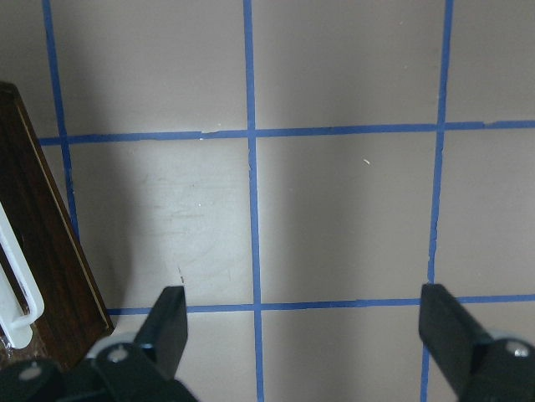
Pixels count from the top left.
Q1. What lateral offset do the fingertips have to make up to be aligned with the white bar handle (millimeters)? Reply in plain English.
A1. The lateral offset of the white bar handle from the gripper fingertips is 247 millimeters to the left.

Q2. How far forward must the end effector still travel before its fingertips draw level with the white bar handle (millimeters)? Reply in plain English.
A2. Depth-wise, along the approach, the white bar handle lies in front of the fingers by 166 millimeters.

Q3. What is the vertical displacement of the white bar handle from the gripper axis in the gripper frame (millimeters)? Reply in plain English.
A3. The up/down move of the end effector in its own frame that lines it up with the white bar handle is 109 millimeters down.

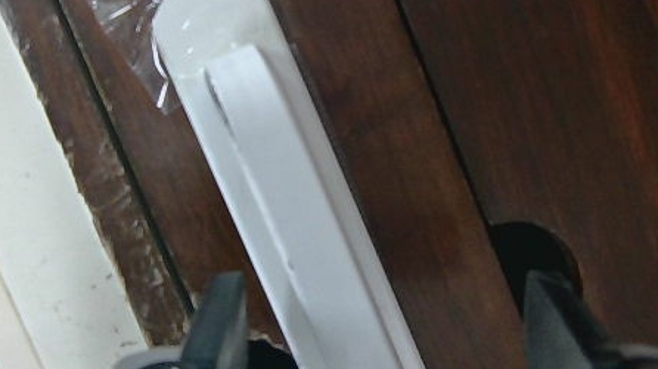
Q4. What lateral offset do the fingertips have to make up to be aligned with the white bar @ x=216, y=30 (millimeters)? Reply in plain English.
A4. The lateral offset of the white bar @ x=216, y=30 from the gripper fingertips is 40 millimeters to the left.

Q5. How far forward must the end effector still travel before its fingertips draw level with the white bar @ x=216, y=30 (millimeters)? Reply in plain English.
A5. Depth-wise, along the approach, the white bar @ x=216, y=30 lies in front of the fingers by 17 millimeters.

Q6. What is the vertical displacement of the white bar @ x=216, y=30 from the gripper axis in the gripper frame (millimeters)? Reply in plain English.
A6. The up/down move of the end effector in its own frame that lines it up with the white bar @ x=216, y=30 is 58 millimeters up.

